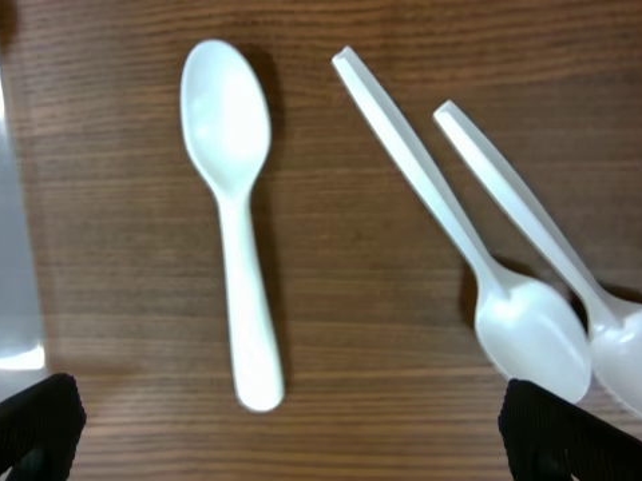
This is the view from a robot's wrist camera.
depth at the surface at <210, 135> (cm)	15.9
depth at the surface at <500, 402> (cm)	20.5
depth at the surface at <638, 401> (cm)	19.2
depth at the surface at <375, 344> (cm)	19.7
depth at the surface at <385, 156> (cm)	17.1
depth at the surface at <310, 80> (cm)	16.2
